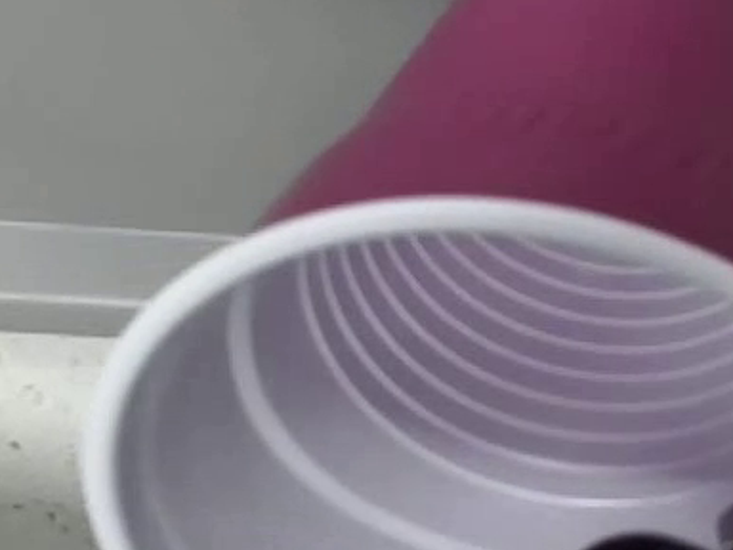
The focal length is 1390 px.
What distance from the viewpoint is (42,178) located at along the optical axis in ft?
1.077

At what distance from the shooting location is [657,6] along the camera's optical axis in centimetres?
19.4

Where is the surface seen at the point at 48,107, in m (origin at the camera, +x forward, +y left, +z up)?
(0.316, 0.066, 0.035)

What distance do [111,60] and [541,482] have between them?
0.150m

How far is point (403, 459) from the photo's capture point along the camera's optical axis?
0.654ft

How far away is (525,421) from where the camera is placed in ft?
0.673

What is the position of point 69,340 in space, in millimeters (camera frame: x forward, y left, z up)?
(362, 71, -16)

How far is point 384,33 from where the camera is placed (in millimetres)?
292

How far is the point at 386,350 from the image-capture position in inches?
8.03

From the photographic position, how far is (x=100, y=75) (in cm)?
30.9

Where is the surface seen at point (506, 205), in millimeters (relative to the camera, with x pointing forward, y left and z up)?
(126, -13, 6)

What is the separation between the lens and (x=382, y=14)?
289 millimetres

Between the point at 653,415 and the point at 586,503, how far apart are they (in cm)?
1.7

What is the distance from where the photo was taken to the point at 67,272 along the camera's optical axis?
0.336 m
